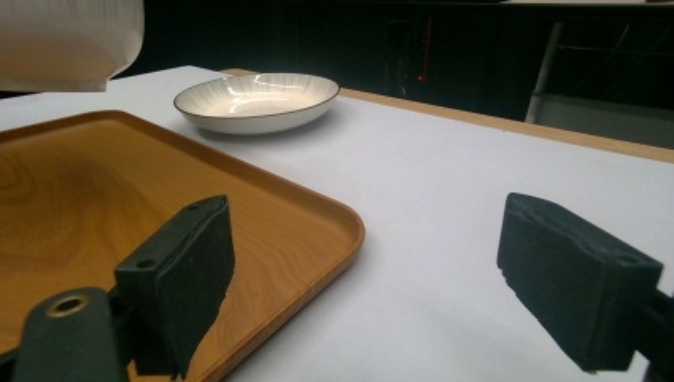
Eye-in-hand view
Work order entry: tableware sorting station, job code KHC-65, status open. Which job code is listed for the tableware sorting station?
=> The job code listed is KHC-65.
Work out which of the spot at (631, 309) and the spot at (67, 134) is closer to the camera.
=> The spot at (631, 309)
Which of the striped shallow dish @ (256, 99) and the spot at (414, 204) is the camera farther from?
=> The striped shallow dish @ (256, 99)
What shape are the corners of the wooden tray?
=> Smoothly rounded
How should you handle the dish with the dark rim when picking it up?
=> Grip the rim gently; keep it level
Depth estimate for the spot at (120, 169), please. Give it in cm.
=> 28.7 cm
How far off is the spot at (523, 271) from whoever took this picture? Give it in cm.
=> 8.6 cm
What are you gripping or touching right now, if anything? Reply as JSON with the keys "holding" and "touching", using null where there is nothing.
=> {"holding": null, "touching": null}
